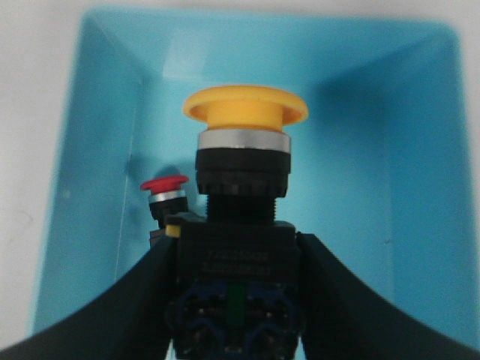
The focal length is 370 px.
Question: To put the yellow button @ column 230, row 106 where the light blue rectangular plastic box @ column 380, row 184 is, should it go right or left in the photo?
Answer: right

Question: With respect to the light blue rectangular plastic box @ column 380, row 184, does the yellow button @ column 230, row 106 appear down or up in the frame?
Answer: up

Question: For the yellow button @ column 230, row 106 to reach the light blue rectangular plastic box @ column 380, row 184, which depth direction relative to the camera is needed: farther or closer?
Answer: farther

